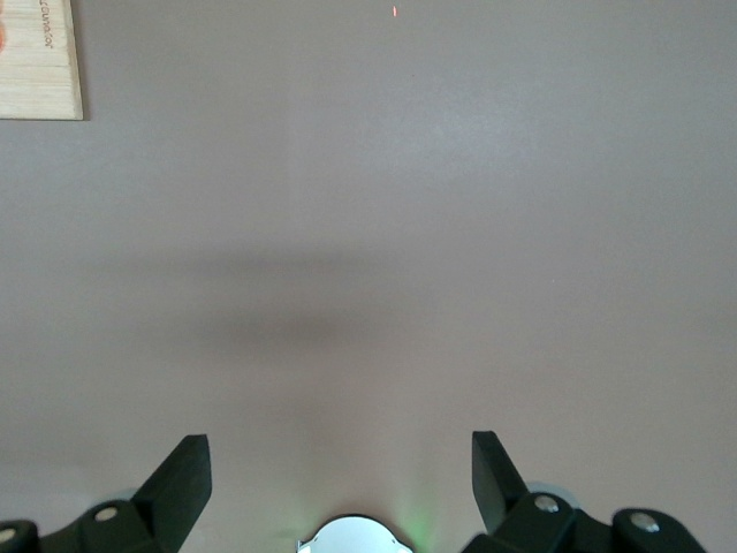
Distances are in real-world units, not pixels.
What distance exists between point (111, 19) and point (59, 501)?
0.74 m

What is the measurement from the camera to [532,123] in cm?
57.9

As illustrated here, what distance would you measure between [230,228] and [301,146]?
150mm

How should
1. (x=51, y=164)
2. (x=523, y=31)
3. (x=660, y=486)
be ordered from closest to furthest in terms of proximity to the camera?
1. (x=523, y=31)
2. (x=51, y=164)
3. (x=660, y=486)

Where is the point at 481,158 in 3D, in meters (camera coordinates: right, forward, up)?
(0.147, 0.591, 0.159)

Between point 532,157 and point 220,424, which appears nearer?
point 532,157

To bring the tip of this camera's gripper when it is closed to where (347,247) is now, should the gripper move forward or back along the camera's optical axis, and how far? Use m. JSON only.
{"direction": "forward", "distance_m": 0.458}

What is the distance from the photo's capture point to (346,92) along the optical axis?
57.7cm

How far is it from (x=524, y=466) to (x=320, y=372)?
0.35m

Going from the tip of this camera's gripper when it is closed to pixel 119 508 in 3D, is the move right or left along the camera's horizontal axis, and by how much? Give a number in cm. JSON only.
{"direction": "left", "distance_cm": 5.0}

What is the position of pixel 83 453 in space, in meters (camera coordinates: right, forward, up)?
(-0.462, 0.709, -0.281)

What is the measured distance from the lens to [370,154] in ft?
1.95

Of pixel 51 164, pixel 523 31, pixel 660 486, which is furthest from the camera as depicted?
pixel 660 486

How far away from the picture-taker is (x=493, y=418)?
675mm

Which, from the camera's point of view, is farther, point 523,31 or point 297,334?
point 297,334

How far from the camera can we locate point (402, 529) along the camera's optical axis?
0.72 meters

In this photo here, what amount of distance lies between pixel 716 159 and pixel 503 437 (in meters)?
0.48

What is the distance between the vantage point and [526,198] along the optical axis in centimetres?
60.1

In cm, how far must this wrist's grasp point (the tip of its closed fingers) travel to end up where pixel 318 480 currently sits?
60.9

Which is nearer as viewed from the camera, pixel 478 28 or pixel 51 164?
pixel 478 28

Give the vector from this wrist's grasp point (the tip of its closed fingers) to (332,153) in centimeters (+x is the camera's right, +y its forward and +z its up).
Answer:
(-4.1, 43.1, 22.6)

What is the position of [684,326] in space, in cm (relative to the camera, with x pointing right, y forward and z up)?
(45.0, 63.5, -6.9)

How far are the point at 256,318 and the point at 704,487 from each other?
74.1 cm

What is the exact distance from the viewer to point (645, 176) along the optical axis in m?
0.59

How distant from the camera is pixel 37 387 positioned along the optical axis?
684 mm

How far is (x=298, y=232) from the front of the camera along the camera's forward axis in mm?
619

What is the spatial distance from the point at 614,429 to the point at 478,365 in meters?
0.24
